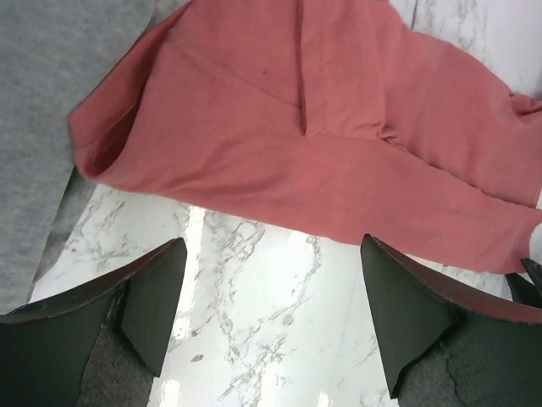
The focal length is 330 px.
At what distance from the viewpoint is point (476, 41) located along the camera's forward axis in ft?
1.25

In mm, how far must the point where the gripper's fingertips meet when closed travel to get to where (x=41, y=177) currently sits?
132

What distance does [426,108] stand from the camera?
14.27 inches

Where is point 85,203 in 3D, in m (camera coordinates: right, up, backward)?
(-0.122, 0.001, -0.210)

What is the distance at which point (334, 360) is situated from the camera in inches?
14.89

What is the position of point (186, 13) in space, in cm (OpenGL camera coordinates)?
(-6.2, 13.3, -22.8)

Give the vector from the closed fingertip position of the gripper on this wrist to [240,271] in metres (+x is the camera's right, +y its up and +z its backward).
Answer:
(-0.030, -0.041, -0.145)

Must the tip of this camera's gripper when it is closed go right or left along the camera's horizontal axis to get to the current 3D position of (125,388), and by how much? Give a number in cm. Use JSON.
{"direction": "left", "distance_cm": 4.0}

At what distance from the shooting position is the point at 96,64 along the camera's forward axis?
7.24 inches

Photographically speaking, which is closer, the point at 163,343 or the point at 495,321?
the point at 495,321

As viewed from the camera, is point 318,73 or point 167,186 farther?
point 318,73

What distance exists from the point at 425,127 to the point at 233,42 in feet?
0.77

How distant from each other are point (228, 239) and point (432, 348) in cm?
21.5

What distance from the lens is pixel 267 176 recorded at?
0.29 metres

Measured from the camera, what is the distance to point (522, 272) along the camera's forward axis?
0.52m

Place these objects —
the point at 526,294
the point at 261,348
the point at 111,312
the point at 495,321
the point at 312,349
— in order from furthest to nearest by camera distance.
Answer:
the point at 526,294 > the point at 312,349 > the point at 261,348 > the point at 111,312 > the point at 495,321

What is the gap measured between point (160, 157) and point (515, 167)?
0.49 m

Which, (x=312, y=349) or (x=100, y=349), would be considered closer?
(x=100, y=349)

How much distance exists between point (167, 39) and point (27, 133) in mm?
103

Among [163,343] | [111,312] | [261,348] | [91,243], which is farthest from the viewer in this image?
[261,348]

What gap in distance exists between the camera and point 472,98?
0.39 metres

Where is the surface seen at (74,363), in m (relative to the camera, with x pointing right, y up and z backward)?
(-0.042, -0.033, -0.068)

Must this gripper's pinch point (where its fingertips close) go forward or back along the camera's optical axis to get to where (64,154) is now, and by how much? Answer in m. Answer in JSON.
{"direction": "forward", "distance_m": 0.034}

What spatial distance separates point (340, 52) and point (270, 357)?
0.945 feet

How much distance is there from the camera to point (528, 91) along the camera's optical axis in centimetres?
45.3

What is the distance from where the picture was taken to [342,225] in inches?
13.37

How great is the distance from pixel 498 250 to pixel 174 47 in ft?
1.63
